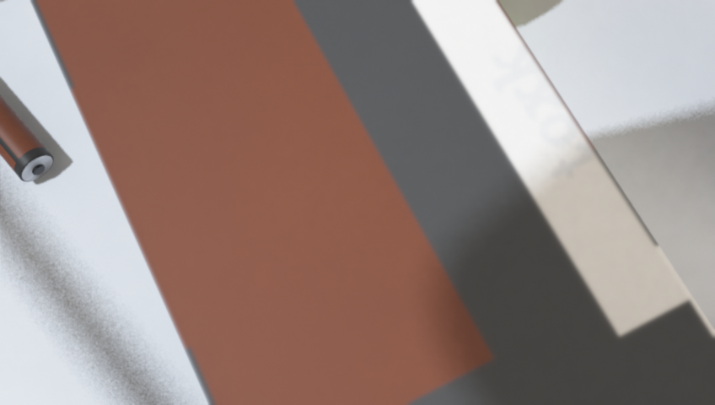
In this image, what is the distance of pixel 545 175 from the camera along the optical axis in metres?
0.121

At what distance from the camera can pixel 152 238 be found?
0.119 metres

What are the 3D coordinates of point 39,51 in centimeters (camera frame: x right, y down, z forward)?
(-12.7, -6.0, 37.1)

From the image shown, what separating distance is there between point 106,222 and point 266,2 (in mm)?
231

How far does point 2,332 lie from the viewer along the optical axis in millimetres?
331

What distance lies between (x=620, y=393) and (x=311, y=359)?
1.47 inches

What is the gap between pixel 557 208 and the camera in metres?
0.120

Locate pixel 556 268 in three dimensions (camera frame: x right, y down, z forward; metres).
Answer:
(0.025, 0.008, 0.117)

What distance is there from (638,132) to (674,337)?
0.837 ft

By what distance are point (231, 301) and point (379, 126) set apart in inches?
1.19

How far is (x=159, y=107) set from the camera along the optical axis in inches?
4.94

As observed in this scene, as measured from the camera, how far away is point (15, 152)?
0.340 m

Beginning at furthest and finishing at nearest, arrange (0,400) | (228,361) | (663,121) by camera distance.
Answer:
(663,121), (0,400), (228,361)

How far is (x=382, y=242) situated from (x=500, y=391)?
0.92 inches

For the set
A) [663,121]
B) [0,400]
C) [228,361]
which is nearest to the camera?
[228,361]

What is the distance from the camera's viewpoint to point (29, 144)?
13.46 inches

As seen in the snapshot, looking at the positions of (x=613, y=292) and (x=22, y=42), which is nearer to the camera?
(x=613, y=292)

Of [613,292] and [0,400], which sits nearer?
[613,292]

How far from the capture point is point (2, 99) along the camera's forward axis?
0.353m

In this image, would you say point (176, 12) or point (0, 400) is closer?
point (176, 12)

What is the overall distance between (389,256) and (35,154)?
0.836ft

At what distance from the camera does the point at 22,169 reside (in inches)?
13.35

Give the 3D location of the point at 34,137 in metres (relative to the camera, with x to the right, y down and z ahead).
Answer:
(-0.120, -0.024, 0.346)
